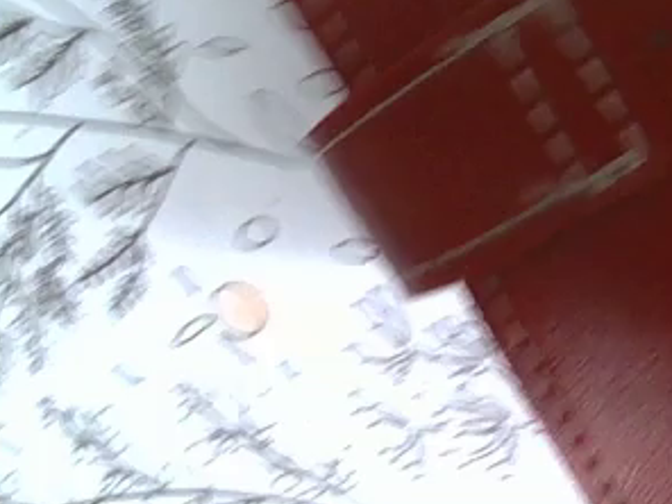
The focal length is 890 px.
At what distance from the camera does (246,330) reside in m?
0.138

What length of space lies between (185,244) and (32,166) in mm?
29

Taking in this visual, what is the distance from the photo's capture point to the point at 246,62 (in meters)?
0.122

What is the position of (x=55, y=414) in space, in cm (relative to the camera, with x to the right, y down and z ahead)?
(-4.9, 2.9, 16.5)

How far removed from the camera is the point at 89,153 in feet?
0.462

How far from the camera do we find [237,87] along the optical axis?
124 mm

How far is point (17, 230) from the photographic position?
15.3cm

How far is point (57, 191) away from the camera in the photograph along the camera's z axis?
14.7 cm

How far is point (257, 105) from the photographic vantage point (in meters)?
0.124

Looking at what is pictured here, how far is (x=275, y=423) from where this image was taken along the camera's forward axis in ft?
0.464

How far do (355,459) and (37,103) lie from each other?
0.239 ft

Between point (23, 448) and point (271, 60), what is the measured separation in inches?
3.73

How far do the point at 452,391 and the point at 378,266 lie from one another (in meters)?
0.021

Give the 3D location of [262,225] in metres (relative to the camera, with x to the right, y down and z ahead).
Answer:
(-0.010, -0.004, 0.130)

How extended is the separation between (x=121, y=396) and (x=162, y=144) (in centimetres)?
4.7

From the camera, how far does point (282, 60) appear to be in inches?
4.70

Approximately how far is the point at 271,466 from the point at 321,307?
0.032 m

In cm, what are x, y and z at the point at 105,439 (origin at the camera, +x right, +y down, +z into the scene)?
(-4.0, 3.3, 16.1)
